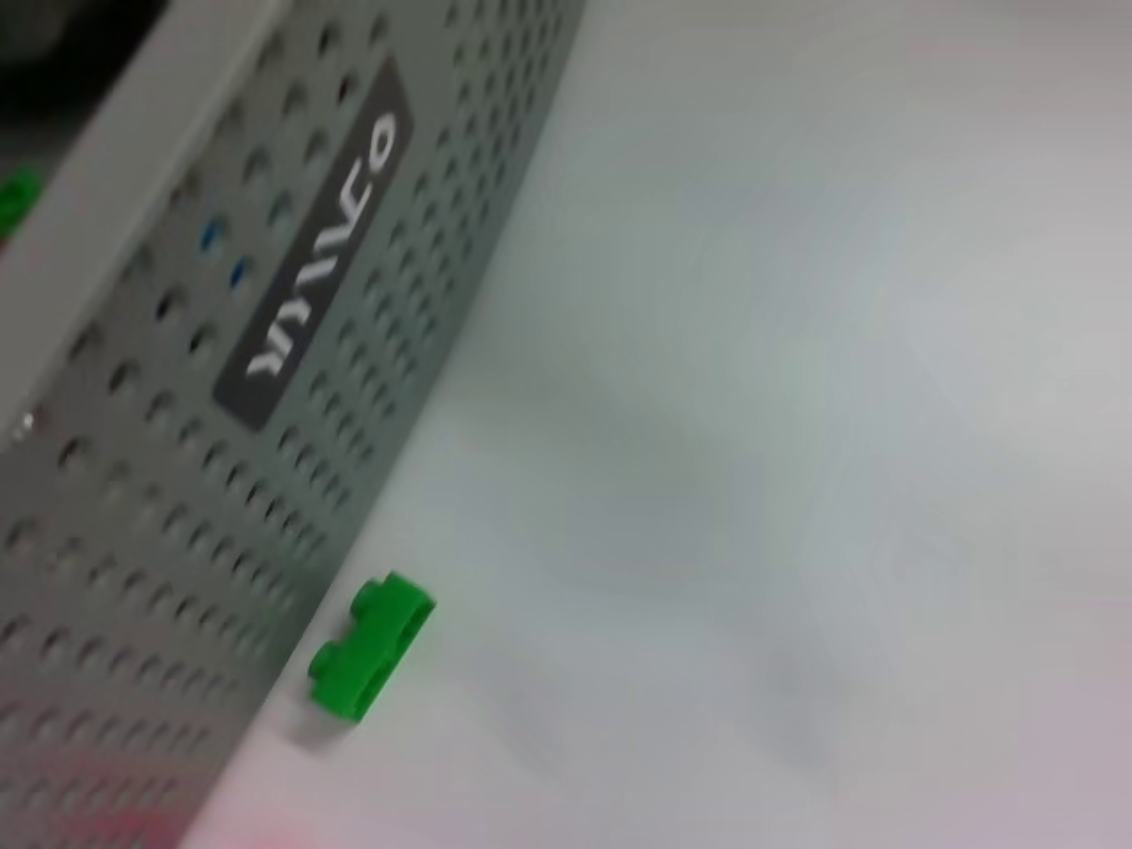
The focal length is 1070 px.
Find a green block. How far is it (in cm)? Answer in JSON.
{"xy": [391, 609], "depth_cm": 23.3}
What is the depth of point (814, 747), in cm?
23.5
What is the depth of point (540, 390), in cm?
26.1
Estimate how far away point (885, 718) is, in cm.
23.6
